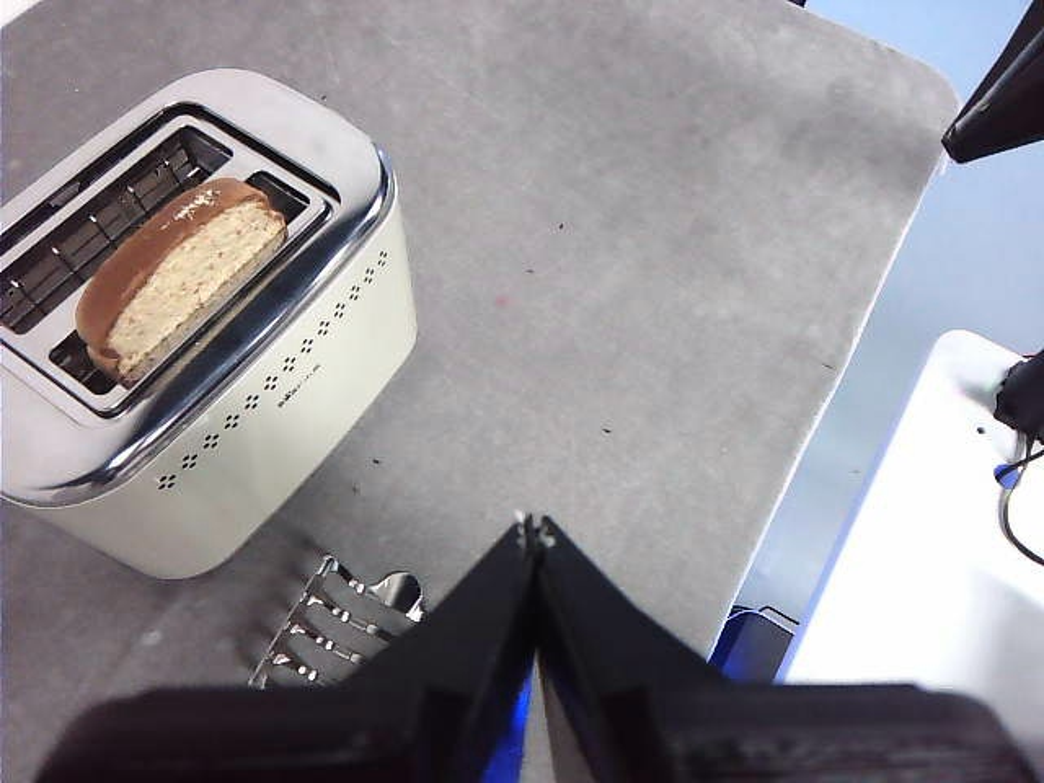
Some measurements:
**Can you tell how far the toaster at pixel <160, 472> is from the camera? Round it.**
0.35 metres

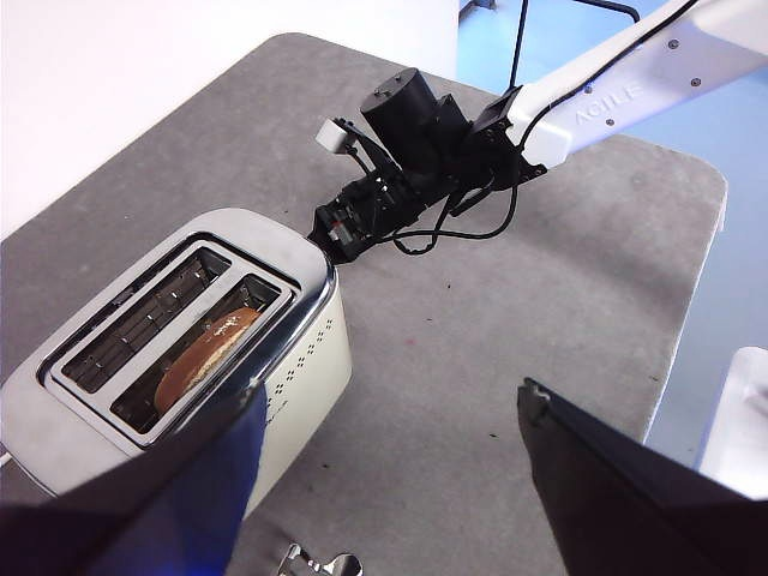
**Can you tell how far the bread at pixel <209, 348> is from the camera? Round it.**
0.40 metres

